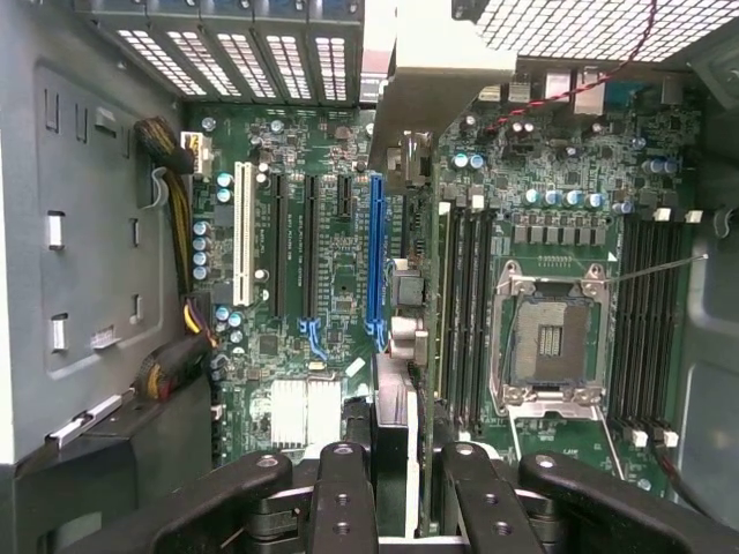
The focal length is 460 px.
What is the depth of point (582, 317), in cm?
29.4
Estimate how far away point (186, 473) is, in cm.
23.8
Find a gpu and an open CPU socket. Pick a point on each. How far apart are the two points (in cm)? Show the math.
Gpu: at (392, 382), depth ≈ 13.5 cm
Open CPU socket: at (547, 342), depth ≈ 29.6 cm
Gap across the image ≈ 11.1 cm
Depth gap = 29.6 − 13.5 = 16.1 cm
Total distance = √(gap across the image² + depth gap²) = √(11.1² + 16.1²) = 19.6 cm
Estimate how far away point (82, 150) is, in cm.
17.9
